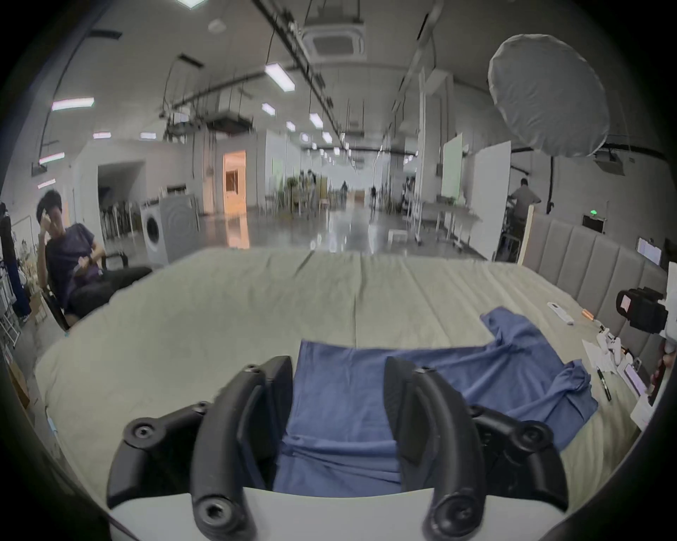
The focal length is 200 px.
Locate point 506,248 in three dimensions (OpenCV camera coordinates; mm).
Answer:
(2737, -380, 2512)

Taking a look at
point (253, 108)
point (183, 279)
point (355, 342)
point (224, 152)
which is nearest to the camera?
point (355, 342)

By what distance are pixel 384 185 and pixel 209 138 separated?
21.989 feet

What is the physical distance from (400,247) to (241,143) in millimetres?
6663

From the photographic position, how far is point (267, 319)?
0.461m

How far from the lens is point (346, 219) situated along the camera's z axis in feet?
16.902

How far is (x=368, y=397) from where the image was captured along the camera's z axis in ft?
0.907

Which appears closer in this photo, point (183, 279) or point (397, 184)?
point (183, 279)

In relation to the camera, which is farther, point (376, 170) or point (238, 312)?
point (376, 170)

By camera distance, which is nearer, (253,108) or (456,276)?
(456,276)

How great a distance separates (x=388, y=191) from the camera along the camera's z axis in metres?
6.643

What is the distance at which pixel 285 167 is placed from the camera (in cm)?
673.0

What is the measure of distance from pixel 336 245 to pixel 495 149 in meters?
2.983

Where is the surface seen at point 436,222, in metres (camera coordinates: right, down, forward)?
(2.583, -1.290, 4.824)

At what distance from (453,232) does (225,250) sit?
4390mm

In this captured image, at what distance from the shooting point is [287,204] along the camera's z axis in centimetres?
617.8

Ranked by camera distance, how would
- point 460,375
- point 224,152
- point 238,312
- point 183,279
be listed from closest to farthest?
point 460,375
point 238,312
point 183,279
point 224,152

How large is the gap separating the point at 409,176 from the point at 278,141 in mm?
4997

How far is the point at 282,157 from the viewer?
21.965 feet

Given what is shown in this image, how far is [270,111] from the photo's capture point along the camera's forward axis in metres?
5.521

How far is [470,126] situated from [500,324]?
7.486 metres

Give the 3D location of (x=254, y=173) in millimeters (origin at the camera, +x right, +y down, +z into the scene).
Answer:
(-2965, -3467, 6140)

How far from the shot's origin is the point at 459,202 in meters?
3.176
